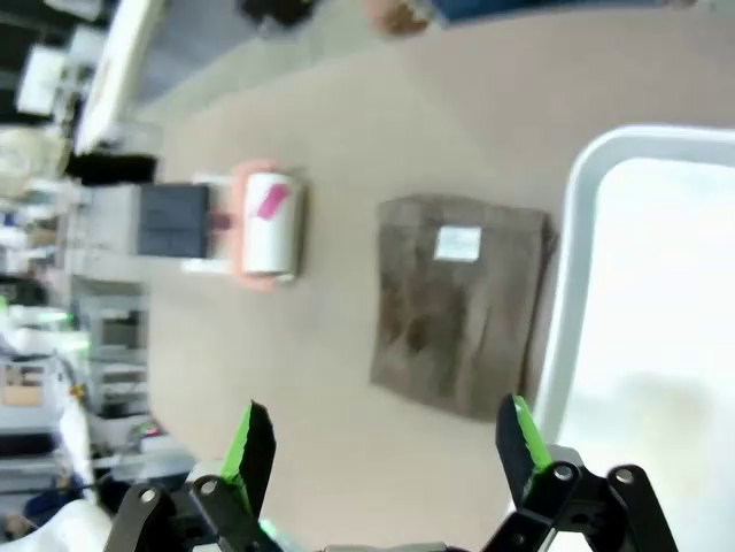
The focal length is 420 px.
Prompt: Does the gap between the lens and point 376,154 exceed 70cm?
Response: No

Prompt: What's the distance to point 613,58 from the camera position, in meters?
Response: 0.224m

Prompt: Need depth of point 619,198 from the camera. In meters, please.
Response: 0.218m

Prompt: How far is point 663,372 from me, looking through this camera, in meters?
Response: 0.197m

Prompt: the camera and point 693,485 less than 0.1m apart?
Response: No

